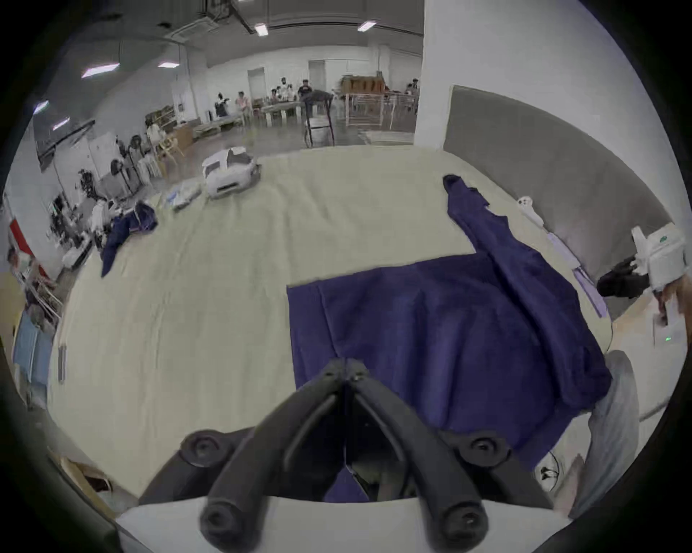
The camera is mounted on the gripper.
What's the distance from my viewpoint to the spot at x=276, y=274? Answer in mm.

Around 342 millimeters

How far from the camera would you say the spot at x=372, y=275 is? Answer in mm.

Around 330 millimeters

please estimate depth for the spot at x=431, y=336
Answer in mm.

Around 263 millimeters

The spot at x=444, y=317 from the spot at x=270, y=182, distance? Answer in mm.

Around 603 millimeters

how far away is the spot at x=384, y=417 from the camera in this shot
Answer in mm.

Around 65 millimeters

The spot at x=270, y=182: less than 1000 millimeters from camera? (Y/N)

Y

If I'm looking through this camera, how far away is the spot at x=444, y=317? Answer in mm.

Around 281 millimeters

